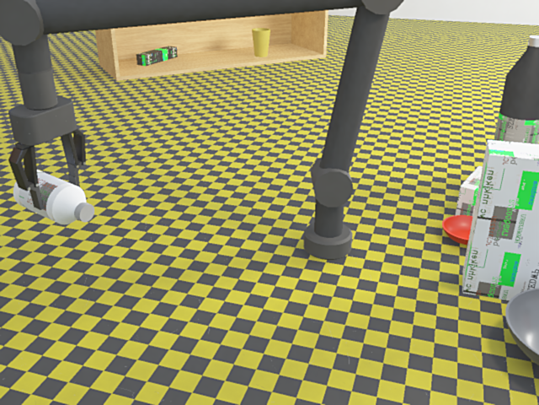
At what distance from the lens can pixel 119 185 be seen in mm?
1210

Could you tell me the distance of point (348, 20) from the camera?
10.898ft

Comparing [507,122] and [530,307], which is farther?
[507,122]

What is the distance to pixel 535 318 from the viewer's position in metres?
0.781

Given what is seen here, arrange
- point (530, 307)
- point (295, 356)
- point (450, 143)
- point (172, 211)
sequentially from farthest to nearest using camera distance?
point (450, 143), point (172, 211), point (530, 307), point (295, 356)

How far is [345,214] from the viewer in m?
1.092

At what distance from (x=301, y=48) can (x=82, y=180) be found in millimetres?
1524

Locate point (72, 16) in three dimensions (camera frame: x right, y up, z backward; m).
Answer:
(-0.267, 0.253, -0.761)

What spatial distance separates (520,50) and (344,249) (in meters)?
2.059

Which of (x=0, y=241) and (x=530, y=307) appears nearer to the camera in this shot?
(x=530, y=307)

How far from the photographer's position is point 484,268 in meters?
0.832

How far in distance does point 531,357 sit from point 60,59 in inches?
85.78

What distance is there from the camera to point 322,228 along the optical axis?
3.073 ft

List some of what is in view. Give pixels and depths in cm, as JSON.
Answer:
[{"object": "bottle", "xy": [57, 200], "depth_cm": 88.9}]

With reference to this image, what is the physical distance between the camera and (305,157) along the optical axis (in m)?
1.361

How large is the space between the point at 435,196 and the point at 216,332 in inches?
23.91

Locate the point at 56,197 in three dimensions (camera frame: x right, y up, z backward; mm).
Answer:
(-338, 7, -890)

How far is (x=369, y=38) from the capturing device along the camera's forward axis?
2.614 feet
